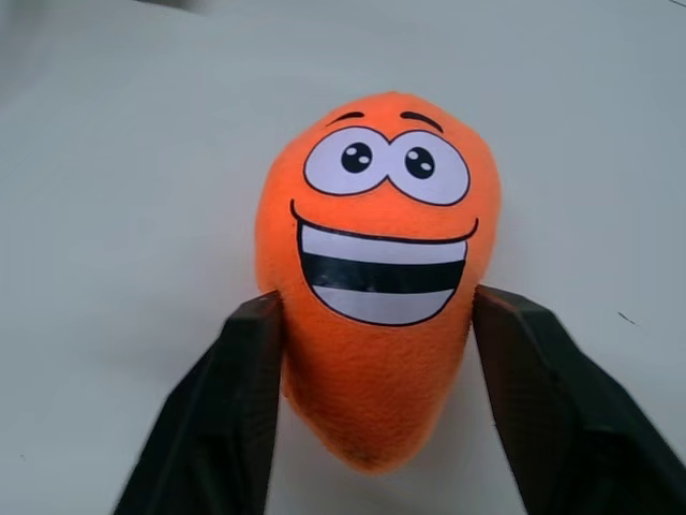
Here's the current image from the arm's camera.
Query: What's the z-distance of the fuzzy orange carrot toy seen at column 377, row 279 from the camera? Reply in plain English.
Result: 9.0 centimetres, roughly.
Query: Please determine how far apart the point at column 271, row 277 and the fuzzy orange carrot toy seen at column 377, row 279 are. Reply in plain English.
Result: 2.5 centimetres
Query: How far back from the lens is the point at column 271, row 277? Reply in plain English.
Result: Roughly 9.9 centimetres.
